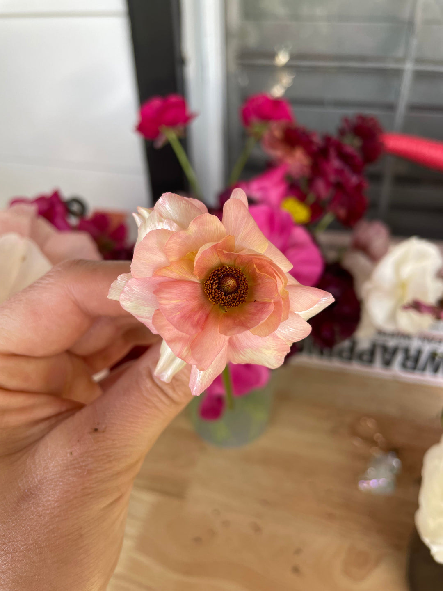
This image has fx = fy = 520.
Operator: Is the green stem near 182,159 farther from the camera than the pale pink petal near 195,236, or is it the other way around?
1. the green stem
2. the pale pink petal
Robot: 1
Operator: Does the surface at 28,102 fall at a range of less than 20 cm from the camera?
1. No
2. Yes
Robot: 1
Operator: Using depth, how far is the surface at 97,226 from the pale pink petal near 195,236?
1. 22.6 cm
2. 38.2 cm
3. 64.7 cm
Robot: 1
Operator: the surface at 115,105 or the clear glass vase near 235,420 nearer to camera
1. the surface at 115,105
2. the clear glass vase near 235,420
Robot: 2
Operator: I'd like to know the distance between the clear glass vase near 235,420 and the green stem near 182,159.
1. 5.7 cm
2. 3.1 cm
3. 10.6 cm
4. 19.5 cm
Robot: 4
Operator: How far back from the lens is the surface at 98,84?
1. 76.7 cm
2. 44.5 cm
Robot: 2
